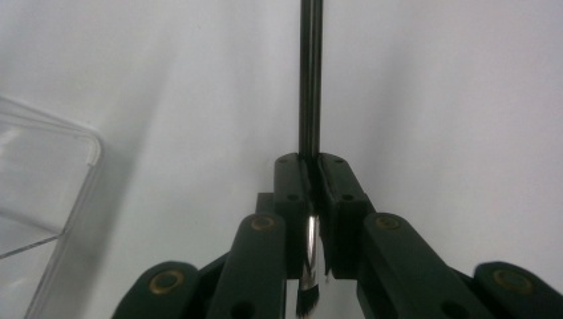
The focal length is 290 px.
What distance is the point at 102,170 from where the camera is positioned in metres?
0.121

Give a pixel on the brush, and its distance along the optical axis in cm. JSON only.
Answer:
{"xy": [310, 100], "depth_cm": 8.5}

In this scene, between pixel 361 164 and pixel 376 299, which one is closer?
pixel 376 299

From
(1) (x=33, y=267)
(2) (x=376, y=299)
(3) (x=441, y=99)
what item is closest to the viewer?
(2) (x=376, y=299)

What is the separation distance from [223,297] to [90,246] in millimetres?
100

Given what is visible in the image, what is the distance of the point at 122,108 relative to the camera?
12.2 centimetres

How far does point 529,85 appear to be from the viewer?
0.145 metres

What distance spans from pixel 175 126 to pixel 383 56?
0.101 metres

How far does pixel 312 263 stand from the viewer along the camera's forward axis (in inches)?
3.51

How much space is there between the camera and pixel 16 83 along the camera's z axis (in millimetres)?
118

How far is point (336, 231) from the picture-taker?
7.5 cm

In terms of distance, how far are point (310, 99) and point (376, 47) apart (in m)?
0.072

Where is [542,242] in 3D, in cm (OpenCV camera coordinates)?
(13.0, 4.2, 14.3)

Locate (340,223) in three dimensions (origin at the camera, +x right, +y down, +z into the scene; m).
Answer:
(0.015, 0.017, 0.074)

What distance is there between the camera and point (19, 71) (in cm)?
11.8

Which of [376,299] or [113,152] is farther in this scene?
[113,152]

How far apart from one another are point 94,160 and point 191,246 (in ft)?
0.178

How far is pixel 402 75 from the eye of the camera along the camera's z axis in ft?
0.451
